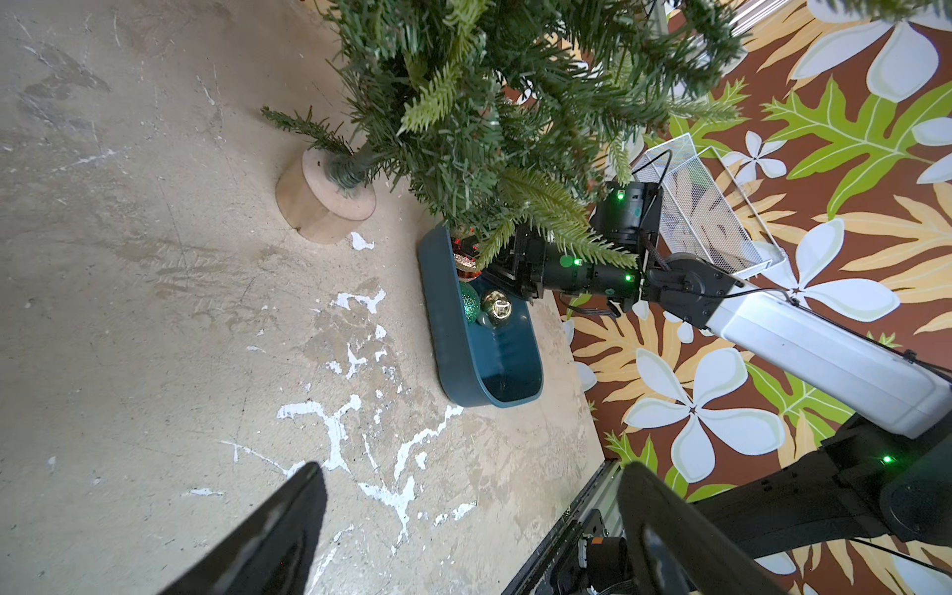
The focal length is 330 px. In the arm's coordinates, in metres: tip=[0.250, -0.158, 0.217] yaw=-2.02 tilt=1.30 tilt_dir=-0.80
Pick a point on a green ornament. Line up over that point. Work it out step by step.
Green ornament: pixel (469, 303)
Where the gripper would land: (206, 528)
Gap right in the picture ≈ 0.165 m
Gap up in the picture ≈ 0.219 m
Picture right, in the arm's axes = (cos(yaw), sin(yaw)) = (cos(-2.02), sin(-2.02)) = (-0.434, -0.901)
Picture up, in the arm's axes = (-sin(yaw), cos(yaw)) = (0.901, -0.434)
Move = gap right × picture right + gap up × picture up = 0.165 × (-0.434, -0.901) + 0.219 × (0.901, -0.434) = (0.126, -0.244) m
Goal = tip + move = (0.250, -0.158) + (0.126, -0.244) = (0.376, -0.402) m
Length of the move = √(0.126² + (-0.244)²) = 0.275 m
Lined up already (within 0.02 m)? 0.275 ≥ 0.02, so no
